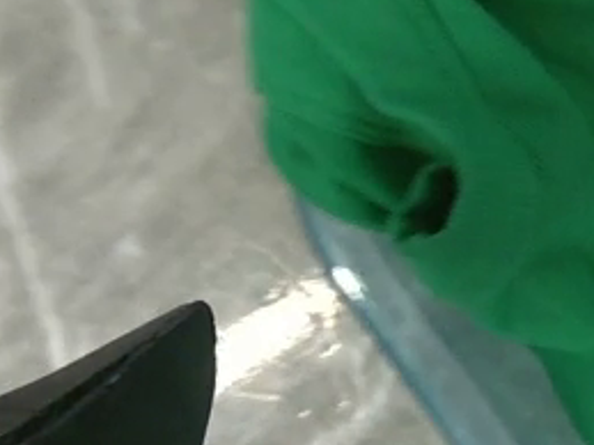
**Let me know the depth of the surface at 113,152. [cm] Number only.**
31.5

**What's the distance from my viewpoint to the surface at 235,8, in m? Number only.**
0.301

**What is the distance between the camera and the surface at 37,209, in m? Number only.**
0.323

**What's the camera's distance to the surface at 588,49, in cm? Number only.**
21.6

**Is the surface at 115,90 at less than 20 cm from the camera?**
No

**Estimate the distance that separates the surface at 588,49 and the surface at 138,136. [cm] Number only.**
15.7

